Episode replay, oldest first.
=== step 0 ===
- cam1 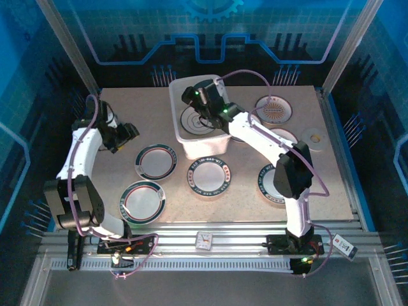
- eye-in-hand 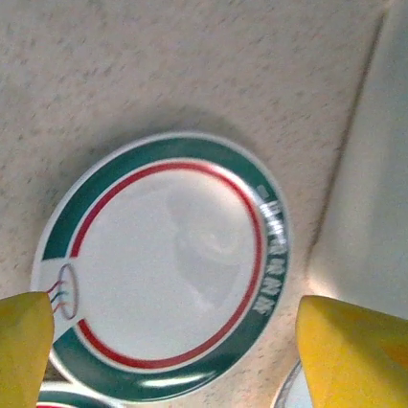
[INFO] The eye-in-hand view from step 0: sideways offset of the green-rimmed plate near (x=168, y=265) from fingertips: 3 millimeters left.
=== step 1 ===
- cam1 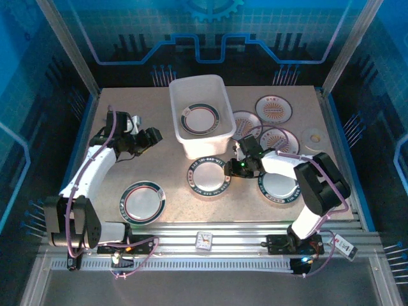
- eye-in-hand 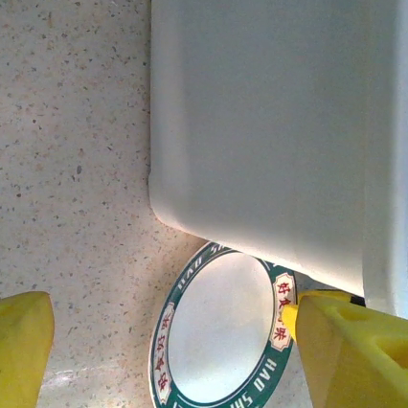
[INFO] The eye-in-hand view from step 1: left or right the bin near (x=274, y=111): Right.
